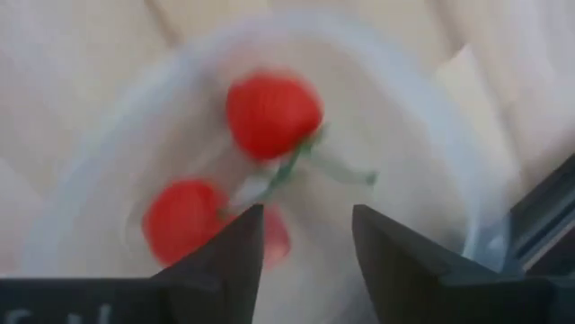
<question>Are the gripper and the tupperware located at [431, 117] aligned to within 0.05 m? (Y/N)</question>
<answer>N</answer>
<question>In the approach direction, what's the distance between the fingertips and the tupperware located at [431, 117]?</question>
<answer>3.2 in from the fingertips.</answer>
